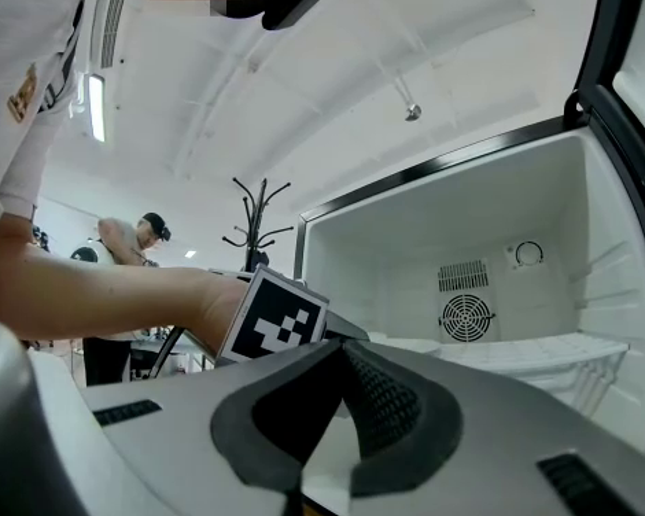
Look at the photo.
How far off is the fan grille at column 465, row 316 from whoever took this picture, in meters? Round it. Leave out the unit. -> 0.37
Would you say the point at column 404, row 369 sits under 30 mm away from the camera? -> No
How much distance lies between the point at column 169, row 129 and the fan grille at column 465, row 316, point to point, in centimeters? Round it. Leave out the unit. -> 490
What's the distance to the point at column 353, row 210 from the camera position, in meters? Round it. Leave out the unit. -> 0.33
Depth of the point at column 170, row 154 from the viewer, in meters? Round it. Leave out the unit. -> 3.67
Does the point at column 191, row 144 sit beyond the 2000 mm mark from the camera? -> Yes
